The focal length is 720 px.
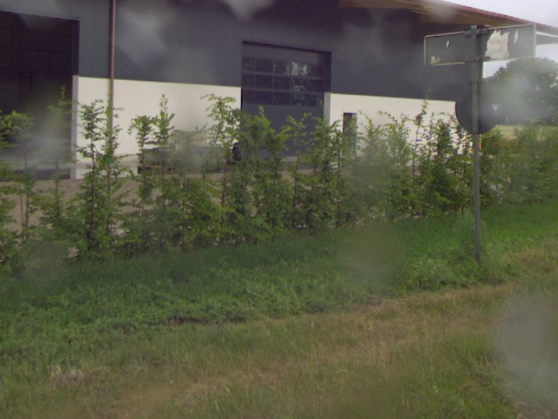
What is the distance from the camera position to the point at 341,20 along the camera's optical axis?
115 ft

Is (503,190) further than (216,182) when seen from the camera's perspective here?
Yes

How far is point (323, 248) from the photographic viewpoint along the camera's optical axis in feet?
30.8

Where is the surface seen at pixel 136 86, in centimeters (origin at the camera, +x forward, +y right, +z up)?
(2698, -548, 454)

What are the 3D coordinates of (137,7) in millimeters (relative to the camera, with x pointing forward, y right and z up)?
(26594, -5438, 7435)

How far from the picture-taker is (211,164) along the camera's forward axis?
8.92m

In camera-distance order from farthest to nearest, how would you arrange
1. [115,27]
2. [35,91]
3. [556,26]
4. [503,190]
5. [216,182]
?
[35,91]
[556,26]
[115,27]
[503,190]
[216,182]

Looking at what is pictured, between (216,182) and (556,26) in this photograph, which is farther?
(556,26)

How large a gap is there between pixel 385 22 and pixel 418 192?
2754 cm

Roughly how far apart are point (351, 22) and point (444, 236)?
26.4 m

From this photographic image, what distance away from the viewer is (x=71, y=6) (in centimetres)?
2459

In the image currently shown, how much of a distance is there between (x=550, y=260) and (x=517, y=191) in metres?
5.58

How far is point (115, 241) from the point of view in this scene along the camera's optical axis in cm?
804

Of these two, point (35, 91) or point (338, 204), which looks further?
point (35, 91)

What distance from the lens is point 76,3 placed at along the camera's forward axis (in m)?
24.7

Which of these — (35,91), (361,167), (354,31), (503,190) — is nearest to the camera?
(361,167)

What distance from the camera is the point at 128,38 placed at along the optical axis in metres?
26.4

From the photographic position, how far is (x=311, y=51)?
113 ft

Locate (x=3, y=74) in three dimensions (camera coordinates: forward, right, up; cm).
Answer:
(4505, -1804, 843)

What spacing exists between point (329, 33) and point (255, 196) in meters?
26.4

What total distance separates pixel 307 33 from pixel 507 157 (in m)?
20.4

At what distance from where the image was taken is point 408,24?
3900 cm

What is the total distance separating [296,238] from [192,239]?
1.54m
